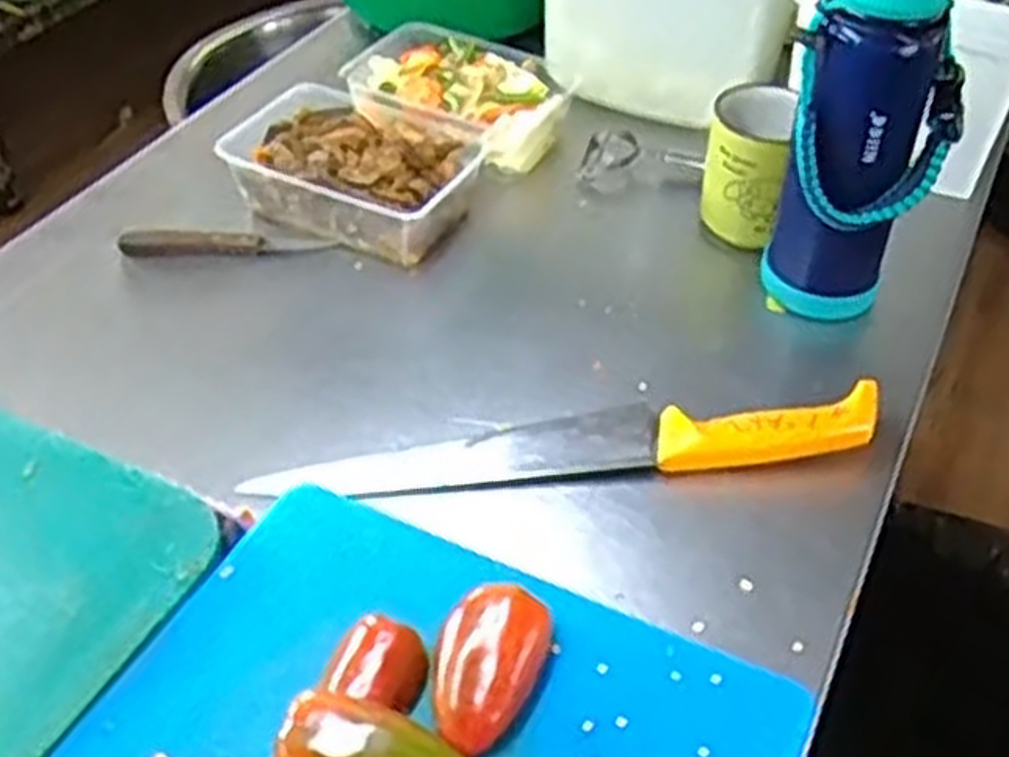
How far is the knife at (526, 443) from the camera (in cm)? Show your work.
Opposite edges: (238, 488), (879, 415)
Real size parallel to the image plane ≈ 38.1 cm
Size in the image = √((879 - 238)² + (488 - 415)²) = 645 px
Focal length ≈ 1170 px
Distance = focal length · real size / size in the image = 1170 · 38.1 / 645 = 69.1 cm
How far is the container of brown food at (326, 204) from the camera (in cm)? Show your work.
Opposite edges: (230, 128), (457, 224)
Real size parallel to the image plane ≈ 18.1 cm
Size in the image = √((457 - 230)² + (224 - 128)²) = 246 px
Distance = focal length · real size / size in the image = 1170 · 18.1 / 246 = 86.1 cm
